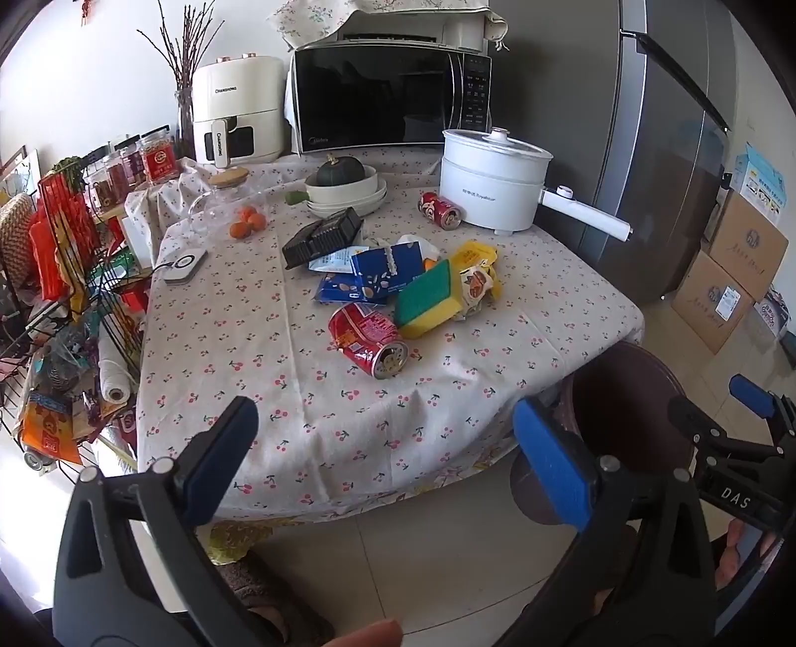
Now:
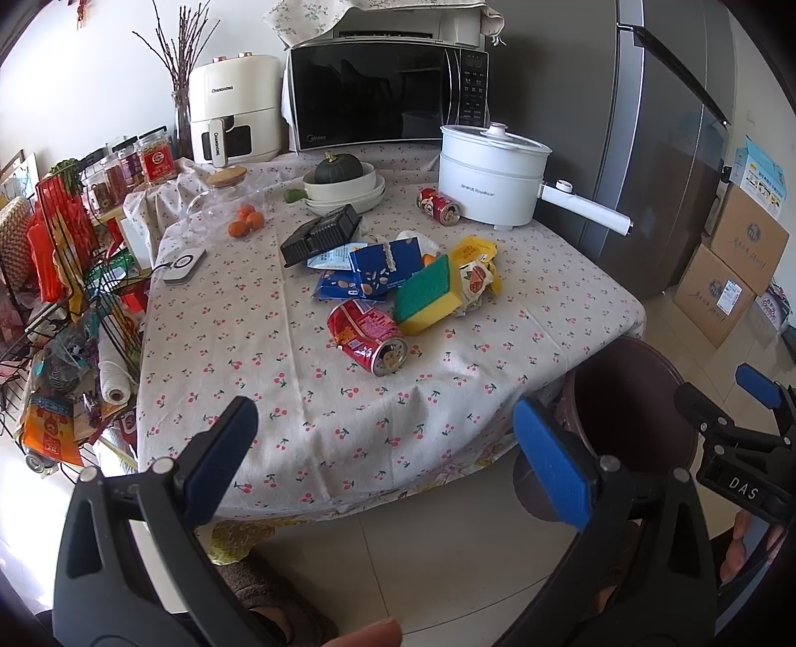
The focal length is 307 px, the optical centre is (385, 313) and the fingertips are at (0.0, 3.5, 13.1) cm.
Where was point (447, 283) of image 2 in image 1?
[447, 287]
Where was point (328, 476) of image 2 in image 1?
[327, 478]
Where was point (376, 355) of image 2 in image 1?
[377, 359]
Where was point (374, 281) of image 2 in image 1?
[375, 285]
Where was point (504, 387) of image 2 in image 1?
[503, 391]
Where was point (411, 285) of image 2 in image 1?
[412, 289]
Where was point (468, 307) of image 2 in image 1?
[468, 312]
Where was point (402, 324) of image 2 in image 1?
[402, 327]
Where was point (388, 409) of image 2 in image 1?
[387, 412]
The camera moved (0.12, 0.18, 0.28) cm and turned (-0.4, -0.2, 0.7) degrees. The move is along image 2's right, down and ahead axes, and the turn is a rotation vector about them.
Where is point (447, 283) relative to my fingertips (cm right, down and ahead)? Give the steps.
Same point in image 1: (447, 287)
Lens distortion: small
With the camera's turn undone = (447, 287) rotated by (0.4, 0.2, -0.7) degrees = (448, 284)
Parallax in x = 448 - 447 = 1 px, too small to triangulate
Depth by eye ≈ 30.5 cm
Right of the camera ≈ 6.3 cm
Down from the camera ≈ -3.1 cm
Offset = (right, down, depth) - fingertips = (6.3, -3.1, 30.5) - (0.0, 3.5, 13.1) = (6.3, -6.6, 17.4) cm
If I closed now, would that point be between the fingertips? no
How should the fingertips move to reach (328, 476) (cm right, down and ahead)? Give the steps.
Same point in image 1: (327, 478)
Lens distortion: too large to triangulate
Depth by eye ≈ 26.3 cm
Right of the camera ≈ -5.5 cm
Down from the camera ≈ 15.8 cm
Offset = (right, down, depth) - fingertips = (-5.5, 15.8, 26.3) - (0.0, 3.5, 13.1) = (-5.5, 12.3, 13.2) cm
If I closed now, would that point be between the fingertips? no
